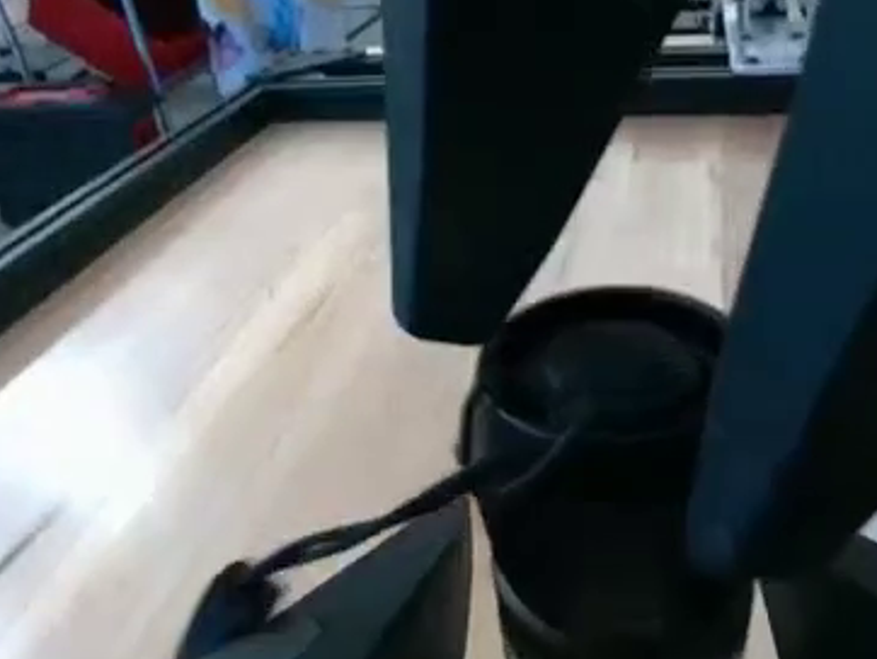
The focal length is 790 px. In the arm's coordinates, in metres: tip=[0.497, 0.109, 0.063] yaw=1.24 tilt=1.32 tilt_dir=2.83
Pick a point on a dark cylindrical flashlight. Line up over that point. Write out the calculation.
Dark cylindrical flashlight: at (623, 631)
Spot straight below the gripper: (613, 533)
Error right in the image: about -0.001 m
Error up in the image: about -0.026 m
Image right, in the arm's axes = (cos(yaw), sin(yaw)) = (cos(1.24), sin(1.24)) = (0.325, 0.946)
Image up, in the arm's axes = (-sin(yaw), cos(yaw)) = (-0.946, 0.325)
Move = error right * image right + error up * image up = -0.001 * (0.325, 0.946) + (-0.026) * (-0.946, 0.325) = (0.024, -0.009) m
Target = tip + move = (0.497, 0.109) + (0.024, -0.009) = (0.521, 0.100) m
Distance to move = sqrt(0.024^2 + (-0.009)^2) = 0.026 m
Already lined up (within 0.02 m)? 0.026 >= 0.02, so no
